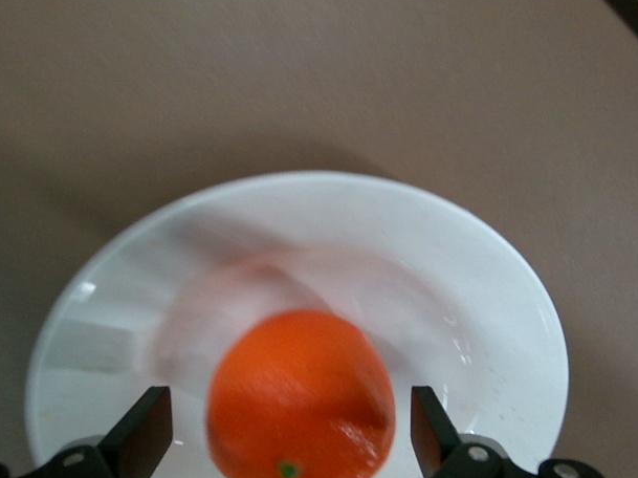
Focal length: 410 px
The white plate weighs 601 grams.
Operator: The spot at column 37, row 295 is how far from the camera? In centimeters, please. Digits only.
Robot: 17.8
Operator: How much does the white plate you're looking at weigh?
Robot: The white plate weighs 601 grams.
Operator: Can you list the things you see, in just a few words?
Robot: An orange, a white plate, gripper jaws, a brownish surface
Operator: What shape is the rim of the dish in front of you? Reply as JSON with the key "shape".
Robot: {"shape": "round"}
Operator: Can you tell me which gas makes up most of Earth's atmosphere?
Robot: Nitrogen makes up most of Earth's atmosphere.
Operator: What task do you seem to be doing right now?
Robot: I seem to be picking up a fruit from a dish or placing it there.
